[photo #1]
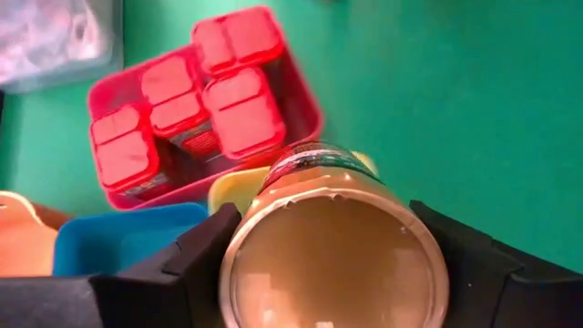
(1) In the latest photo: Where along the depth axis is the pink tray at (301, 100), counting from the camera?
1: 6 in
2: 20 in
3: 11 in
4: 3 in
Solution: 3
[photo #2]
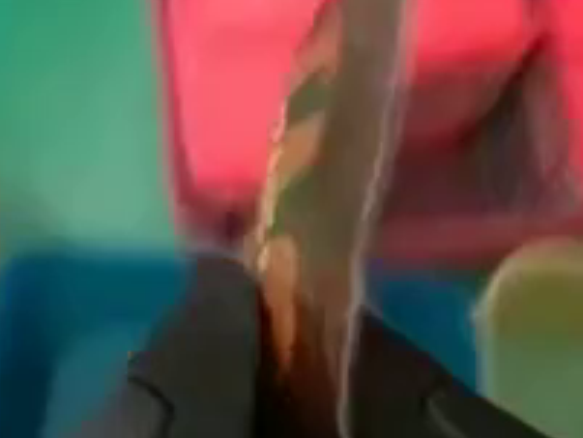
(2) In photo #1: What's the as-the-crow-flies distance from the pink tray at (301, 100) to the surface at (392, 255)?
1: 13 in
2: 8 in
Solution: 2
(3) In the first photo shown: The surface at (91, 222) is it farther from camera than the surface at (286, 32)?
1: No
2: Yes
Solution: 1
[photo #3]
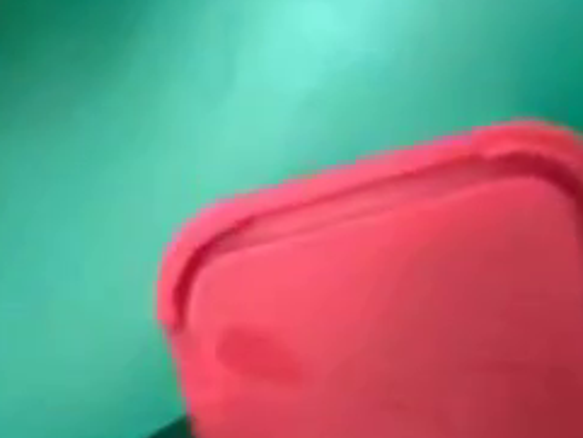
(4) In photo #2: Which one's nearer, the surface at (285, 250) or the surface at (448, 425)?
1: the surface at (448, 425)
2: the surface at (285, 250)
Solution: 1
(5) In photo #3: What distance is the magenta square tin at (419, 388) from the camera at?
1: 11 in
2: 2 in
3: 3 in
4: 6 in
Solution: 3
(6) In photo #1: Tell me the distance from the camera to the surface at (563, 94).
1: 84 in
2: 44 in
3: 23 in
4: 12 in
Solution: 4
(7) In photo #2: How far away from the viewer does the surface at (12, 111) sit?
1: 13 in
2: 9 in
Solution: 1
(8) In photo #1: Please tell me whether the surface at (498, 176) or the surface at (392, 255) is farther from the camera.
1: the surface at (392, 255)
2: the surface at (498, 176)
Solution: 2
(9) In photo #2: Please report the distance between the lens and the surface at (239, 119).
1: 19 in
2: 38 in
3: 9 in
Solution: 3
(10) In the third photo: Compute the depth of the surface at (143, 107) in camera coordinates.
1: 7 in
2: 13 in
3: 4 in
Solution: 1
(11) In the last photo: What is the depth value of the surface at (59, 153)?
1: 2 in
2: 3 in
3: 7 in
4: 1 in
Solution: 3
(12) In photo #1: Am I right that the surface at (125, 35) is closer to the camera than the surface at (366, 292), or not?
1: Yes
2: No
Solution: 2
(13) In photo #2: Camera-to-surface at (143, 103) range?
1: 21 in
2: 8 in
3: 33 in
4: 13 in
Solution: 4
